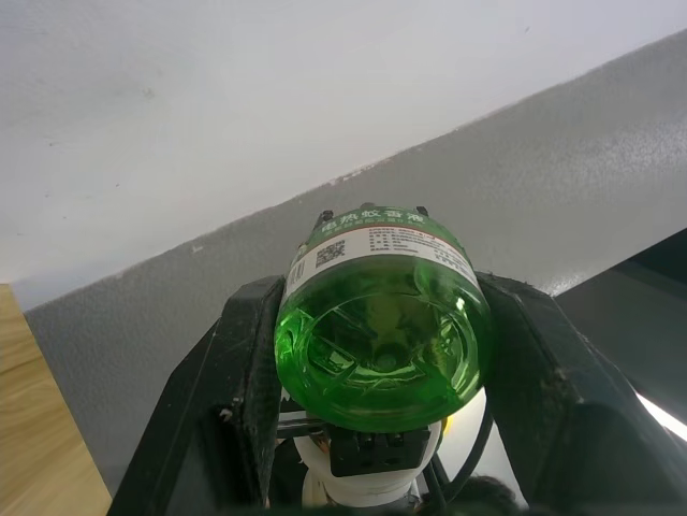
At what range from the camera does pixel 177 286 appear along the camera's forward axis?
2.175ft

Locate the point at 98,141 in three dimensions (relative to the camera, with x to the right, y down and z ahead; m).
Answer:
(-0.143, -0.067, 0.249)

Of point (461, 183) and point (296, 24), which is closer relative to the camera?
point (296, 24)

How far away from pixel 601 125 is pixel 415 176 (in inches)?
13.48

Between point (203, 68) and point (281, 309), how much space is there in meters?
0.191

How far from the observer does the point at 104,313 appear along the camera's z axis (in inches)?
25.57

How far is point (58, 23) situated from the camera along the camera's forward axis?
0.156 m

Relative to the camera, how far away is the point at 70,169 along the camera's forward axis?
0.266 meters

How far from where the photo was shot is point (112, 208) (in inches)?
14.37

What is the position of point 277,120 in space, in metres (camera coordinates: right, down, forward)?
(-0.052, -0.107, 0.340)

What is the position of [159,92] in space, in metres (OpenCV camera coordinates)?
(-0.098, -0.087, 0.228)

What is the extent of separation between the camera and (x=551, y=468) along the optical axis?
0.211ft

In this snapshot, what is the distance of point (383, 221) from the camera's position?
0.284 feet

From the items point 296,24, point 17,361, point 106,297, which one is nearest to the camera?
point 296,24

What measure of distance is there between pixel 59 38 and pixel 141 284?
54.2 cm

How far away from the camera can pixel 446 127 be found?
65.1 centimetres

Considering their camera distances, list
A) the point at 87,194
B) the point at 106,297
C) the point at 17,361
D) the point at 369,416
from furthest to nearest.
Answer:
the point at 106,297 → the point at 17,361 → the point at 87,194 → the point at 369,416

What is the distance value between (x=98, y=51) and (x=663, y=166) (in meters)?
0.918

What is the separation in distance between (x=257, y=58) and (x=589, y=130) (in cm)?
67.7

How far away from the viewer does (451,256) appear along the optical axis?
0.269 feet

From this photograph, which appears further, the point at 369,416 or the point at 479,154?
the point at 479,154

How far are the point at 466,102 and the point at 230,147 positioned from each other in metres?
0.362

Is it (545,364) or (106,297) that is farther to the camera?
(106,297)
